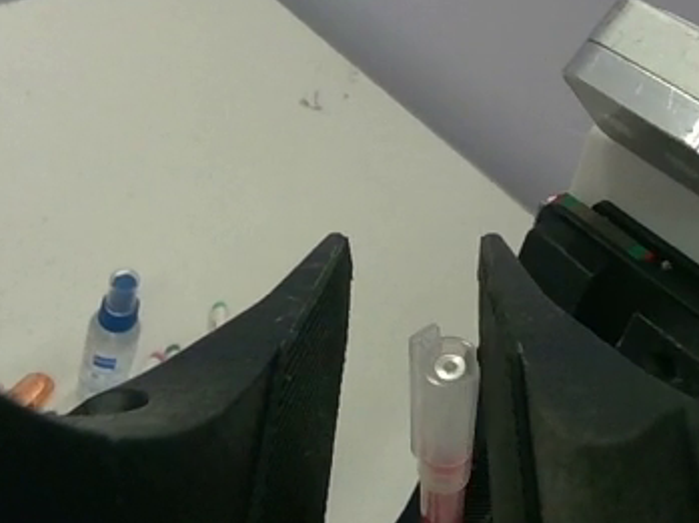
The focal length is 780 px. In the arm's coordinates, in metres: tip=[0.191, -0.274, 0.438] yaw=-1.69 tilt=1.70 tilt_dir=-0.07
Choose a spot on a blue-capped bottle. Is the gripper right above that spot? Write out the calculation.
Blue-capped bottle: pixel (113, 329)
Spot straight below the gripper: below the picture
Offset right in the picture: about -0.074 m
Offset up in the picture: about 0.201 m
Picture right, in the arm's axes = (cos(yaw), sin(yaw)) = (cos(-1.69), sin(-1.69)) = (-0.119, -0.993)
Picture up, in the arm's axes = (-sin(yaw), cos(yaw)) = (0.993, -0.119)
Move = offset right * picture right + offset up * picture up = -0.074 * (-0.119, -0.993) + 0.201 * (0.993, -0.119) = (0.208, 0.050) m
Goal = tip + move = (0.191, -0.274) + (0.208, 0.050) = (0.399, -0.224) m
Distance to move = sqrt(0.208^2 + 0.050^2) = 0.214 m
Lined up (within 0.02 m)? 0.214 >= 0.02, so no
